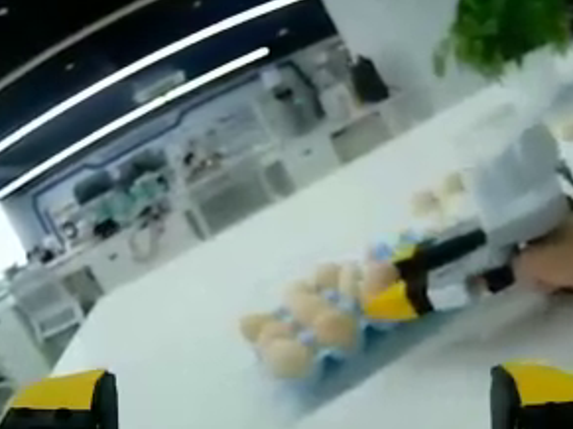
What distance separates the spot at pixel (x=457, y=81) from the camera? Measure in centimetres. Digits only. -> 337.8
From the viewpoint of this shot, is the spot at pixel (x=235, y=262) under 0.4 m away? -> no
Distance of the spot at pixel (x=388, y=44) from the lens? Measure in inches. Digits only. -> 136.0
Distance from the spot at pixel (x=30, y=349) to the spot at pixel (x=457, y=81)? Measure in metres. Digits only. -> 4.197
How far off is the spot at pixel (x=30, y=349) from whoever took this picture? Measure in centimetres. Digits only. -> 265.6
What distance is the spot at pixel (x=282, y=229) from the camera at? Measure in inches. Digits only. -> 38.3
